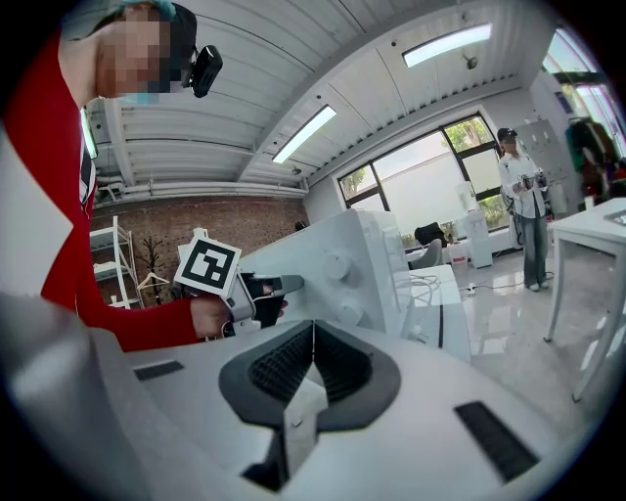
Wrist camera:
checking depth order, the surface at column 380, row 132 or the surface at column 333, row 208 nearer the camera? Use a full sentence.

Weighing the surface at column 380, row 132 against the surface at column 333, row 208 for camera distance, the nearer is the surface at column 380, row 132.

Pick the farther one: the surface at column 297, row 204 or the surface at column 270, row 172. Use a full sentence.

Comparing how far the surface at column 297, row 204 and the surface at column 270, row 172 are from the camera, the farther is the surface at column 297, row 204.

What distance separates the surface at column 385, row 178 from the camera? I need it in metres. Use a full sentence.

Measured from the camera, the surface at column 385, row 178 is 2.77 meters away.

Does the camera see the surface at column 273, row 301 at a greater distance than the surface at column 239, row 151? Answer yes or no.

no

